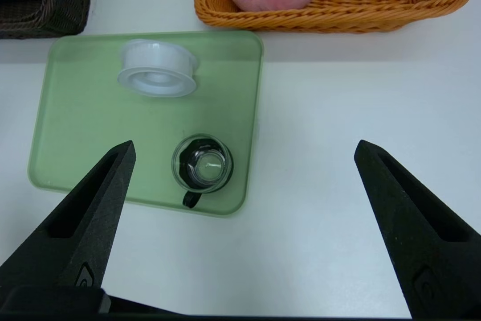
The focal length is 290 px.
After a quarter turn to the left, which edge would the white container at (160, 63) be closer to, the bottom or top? bottom
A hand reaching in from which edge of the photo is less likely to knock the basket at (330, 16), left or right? left
